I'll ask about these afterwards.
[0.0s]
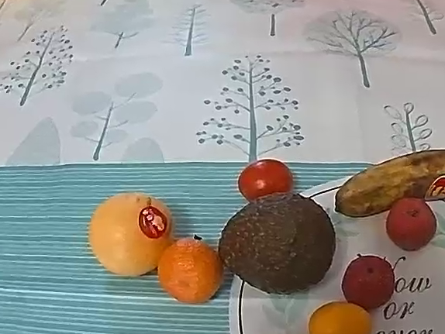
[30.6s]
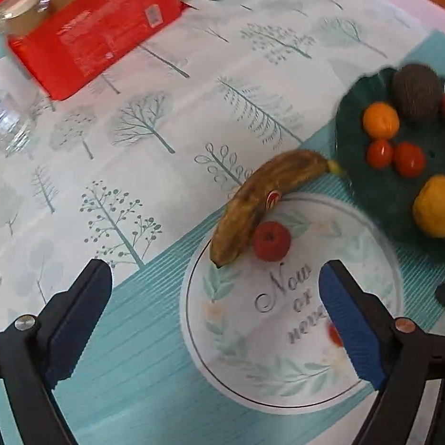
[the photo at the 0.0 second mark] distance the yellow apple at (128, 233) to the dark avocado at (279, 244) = 9.3 centimeters
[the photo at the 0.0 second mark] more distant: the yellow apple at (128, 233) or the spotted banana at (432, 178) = The spotted banana
